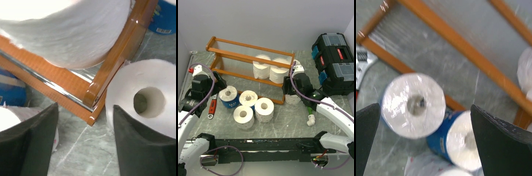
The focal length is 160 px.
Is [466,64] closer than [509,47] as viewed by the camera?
Yes

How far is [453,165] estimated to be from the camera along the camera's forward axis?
0.919ft

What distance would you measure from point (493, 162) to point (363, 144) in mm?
88

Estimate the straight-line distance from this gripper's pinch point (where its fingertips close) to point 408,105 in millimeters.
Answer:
110

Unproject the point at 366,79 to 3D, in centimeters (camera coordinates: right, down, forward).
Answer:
(-16.2, -1.7, 31.9)

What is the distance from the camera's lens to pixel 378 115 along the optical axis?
0.143 metres

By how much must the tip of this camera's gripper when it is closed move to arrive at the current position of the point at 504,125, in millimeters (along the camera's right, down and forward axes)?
(55, 4, -51)

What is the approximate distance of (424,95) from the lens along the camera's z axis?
0.265m

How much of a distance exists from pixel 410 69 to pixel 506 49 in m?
0.346

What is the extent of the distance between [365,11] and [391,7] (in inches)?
2.29

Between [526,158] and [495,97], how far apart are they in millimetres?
437

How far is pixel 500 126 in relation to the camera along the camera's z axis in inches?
3.70

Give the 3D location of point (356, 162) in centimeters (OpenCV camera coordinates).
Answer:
(-5.7, 4.9, 9.8)

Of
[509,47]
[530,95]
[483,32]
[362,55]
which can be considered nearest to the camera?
[530,95]

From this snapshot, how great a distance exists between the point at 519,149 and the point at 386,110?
204mm

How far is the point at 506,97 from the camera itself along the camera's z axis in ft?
1.667

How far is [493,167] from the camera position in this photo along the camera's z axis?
0.097 meters

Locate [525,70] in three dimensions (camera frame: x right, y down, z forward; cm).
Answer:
(14.3, -3.0, 29.1)

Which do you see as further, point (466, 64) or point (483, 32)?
point (483, 32)

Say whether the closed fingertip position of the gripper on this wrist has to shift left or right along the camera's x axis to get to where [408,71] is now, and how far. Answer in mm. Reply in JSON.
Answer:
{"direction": "left", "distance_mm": 61}

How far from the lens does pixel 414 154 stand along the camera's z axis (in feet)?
1.146

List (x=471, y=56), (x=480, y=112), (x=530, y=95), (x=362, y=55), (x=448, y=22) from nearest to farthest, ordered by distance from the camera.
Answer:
(x=480, y=112) < (x=471, y=56) < (x=530, y=95) < (x=362, y=55) < (x=448, y=22)

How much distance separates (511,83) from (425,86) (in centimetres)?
15.1

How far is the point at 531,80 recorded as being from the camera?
11.17 inches

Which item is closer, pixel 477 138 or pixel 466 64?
pixel 477 138

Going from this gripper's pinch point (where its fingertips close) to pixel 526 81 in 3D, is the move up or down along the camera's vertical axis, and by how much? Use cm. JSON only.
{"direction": "up", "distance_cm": 3.0}

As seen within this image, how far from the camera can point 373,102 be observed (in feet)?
1.051
